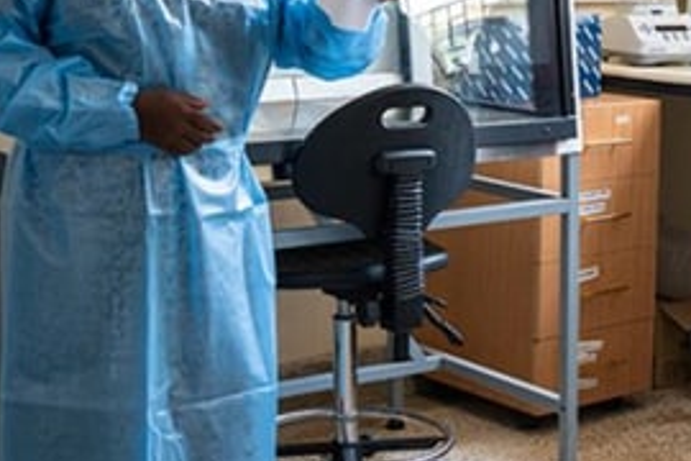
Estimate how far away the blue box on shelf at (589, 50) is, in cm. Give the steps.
Edge pixels: (588, 13), (589, 98)
Real size ≈ 21.2 cm
Apparent size = √((589 − 588)² + (98 − 13)²) = 85 px
Focal length ≈ 1530 px
Depth = focal length × real size / apparent size = 1530 × 21.2 / 85 = 381.6 cm
